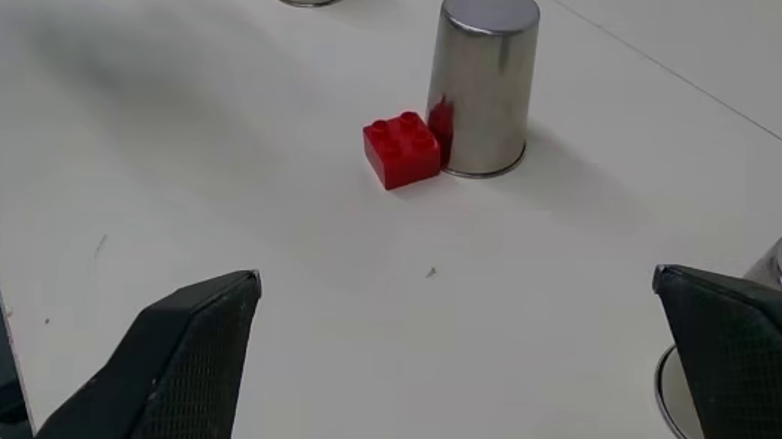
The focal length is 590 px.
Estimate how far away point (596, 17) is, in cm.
41.9
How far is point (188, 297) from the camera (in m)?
0.084
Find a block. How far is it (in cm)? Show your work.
Pixel: (402, 151)
Edges: (369, 160), (435, 139)
Size in the image = sqrt((435 - 369)^2 + (160 - 139)^2) = 69 px
True size ≈ 3.4 cm
Distance from the camera = focal length * true size / size in the image = 590 * 3.4 / 69 = 29.1 cm
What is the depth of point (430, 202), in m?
0.291
